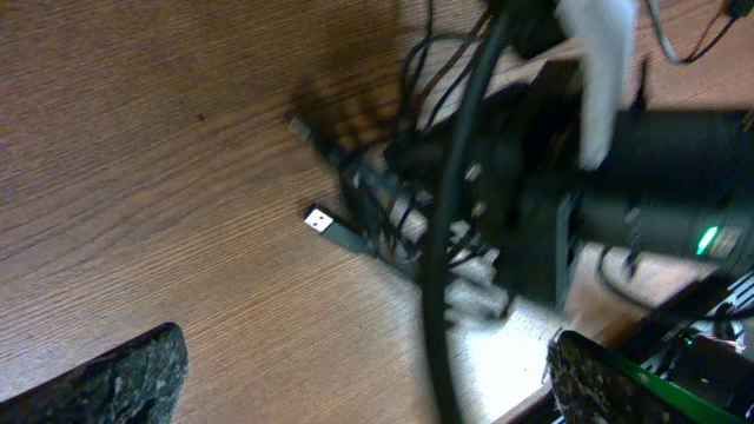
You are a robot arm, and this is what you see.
How big is the gap between the gripper tips and the green glint at <710, 233>? A rough figure will do. Answer in a sentence. Distance from the claw tips to the green glint at <710, 233> is estimated at 4 inches.
